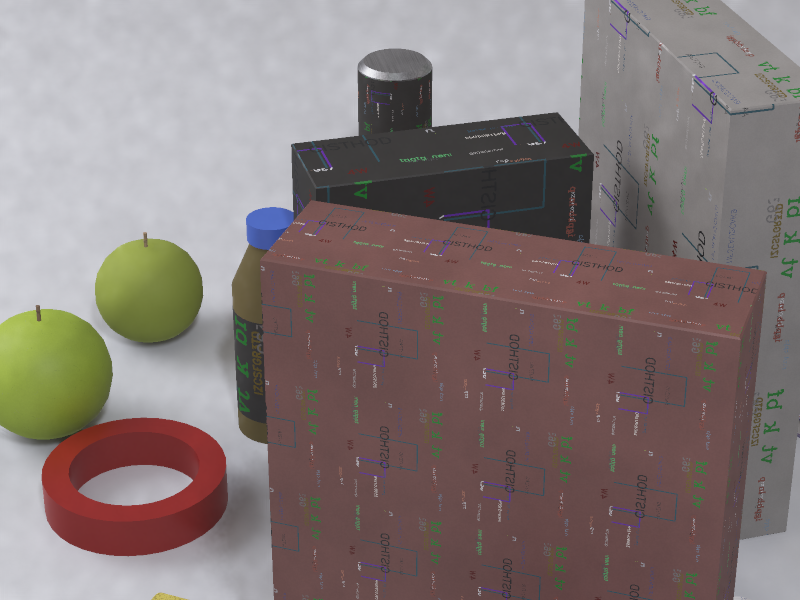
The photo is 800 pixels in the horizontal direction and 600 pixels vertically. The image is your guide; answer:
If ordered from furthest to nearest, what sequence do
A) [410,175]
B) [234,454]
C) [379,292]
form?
[234,454], [410,175], [379,292]

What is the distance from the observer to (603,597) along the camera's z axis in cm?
85.1

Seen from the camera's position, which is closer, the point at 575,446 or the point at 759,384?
the point at 575,446

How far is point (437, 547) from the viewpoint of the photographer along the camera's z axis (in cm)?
86.8

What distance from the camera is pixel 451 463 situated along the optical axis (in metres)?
0.844

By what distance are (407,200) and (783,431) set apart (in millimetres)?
246

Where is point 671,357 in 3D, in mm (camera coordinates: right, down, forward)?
(107, 23, 783)

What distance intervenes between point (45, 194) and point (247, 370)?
1.274 feet

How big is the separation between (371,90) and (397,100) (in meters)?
0.020

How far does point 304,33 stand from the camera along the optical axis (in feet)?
5.929

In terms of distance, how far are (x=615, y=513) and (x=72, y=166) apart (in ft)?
2.748

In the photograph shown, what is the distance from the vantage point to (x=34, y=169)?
61.38 inches

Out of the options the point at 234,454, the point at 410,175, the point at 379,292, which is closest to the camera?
the point at 379,292

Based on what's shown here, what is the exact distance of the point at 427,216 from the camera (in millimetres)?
1087

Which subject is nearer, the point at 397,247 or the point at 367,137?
the point at 397,247

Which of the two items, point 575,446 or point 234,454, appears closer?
point 575,446

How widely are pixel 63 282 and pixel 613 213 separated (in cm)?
43.0

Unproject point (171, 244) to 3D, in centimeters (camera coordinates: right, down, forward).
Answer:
(-15.2, -3.7, 131.5)

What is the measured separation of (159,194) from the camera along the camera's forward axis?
1520mm

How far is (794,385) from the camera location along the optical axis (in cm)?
108.8

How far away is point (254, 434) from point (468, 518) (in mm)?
384

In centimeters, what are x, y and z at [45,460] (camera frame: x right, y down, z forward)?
(-20.8, 9.4, 116.1)

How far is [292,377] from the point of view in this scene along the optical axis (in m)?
0.850
